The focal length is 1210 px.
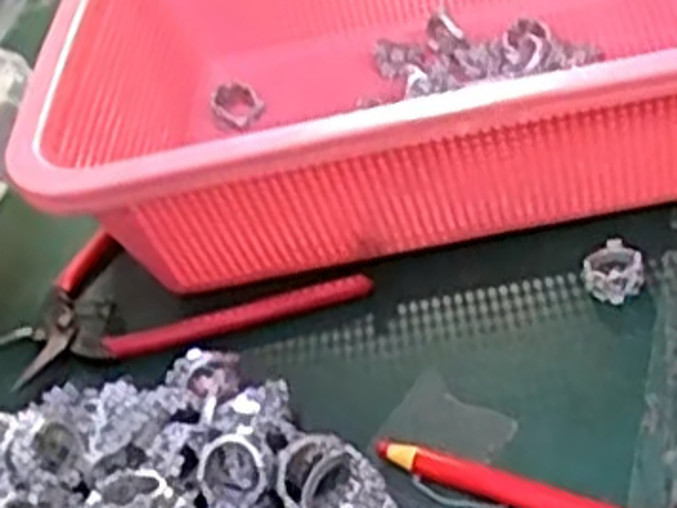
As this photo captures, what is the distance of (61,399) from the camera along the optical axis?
408 millimetres

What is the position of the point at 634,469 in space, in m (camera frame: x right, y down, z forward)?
(0.093, 0.068, 0.375)

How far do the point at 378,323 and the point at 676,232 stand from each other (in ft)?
0.38

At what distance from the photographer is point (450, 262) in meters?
0.46

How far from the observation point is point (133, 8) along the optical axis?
21.54 inches

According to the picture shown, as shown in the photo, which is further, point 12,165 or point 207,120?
point 207,120

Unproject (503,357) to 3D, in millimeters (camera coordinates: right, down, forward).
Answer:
(58, 36, 424)

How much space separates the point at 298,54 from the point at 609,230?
0.21m

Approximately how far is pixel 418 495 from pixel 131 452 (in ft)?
0.30

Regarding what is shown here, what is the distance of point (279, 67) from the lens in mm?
597

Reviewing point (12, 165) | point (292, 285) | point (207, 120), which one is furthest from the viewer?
point (207, 120)

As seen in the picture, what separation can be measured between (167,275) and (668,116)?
19.8cm

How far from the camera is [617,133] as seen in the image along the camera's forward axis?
1.345 ft

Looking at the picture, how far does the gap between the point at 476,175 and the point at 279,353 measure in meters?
0.10

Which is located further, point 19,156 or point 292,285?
point 292,285

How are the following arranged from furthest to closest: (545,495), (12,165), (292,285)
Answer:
(292,285)
(12,165)
(545,495)

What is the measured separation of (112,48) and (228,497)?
22.3cm

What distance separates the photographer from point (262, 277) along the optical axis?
47.5 centimetres

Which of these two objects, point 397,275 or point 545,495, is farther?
point 397,275

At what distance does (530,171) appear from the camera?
0.43m

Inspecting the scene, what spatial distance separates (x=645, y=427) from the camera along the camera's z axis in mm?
385

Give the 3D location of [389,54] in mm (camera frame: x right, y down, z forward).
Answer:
(23, -91, 551)

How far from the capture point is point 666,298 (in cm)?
42.2
